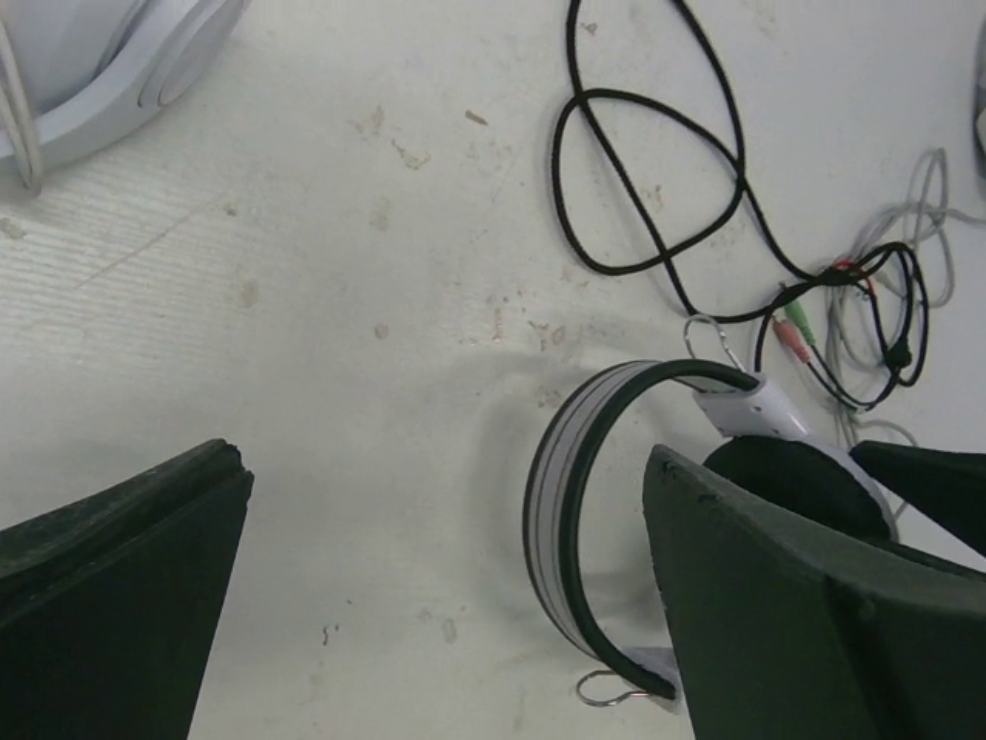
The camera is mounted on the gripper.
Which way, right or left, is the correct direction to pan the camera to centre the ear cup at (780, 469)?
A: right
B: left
A

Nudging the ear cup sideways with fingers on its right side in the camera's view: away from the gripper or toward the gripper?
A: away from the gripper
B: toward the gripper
B

